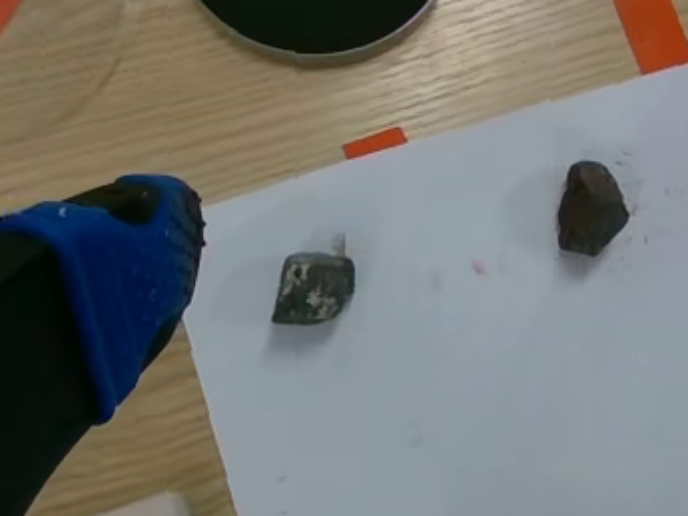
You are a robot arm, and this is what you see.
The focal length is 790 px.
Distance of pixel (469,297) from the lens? Somewhere near 23.9 centimetres.
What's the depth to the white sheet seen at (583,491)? Estimated at 23.2 centimetres.
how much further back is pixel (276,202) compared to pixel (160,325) Around 13.3 centimetres, I think.
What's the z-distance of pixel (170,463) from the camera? About 23.5 centimetres.
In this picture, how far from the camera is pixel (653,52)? Looks like 24.8 centimetres.
